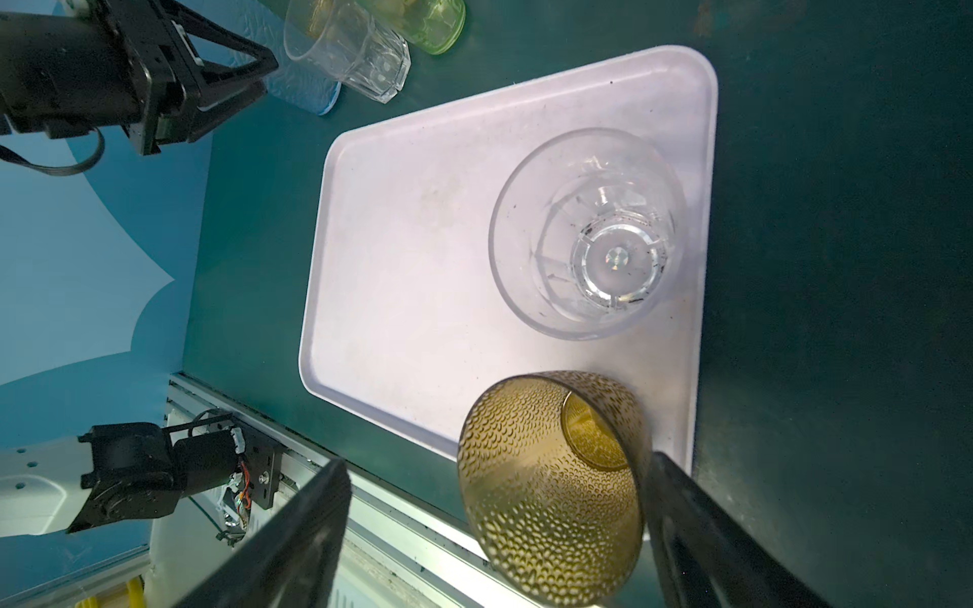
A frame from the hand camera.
Judging by eye, the tray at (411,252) is 32.0 cm from the camera.
Right now, the brown tumbler is 10.5 cm from the gripper tips.
I need to move sideways to line up with the tray, and the move is 7.0 cm to the left.
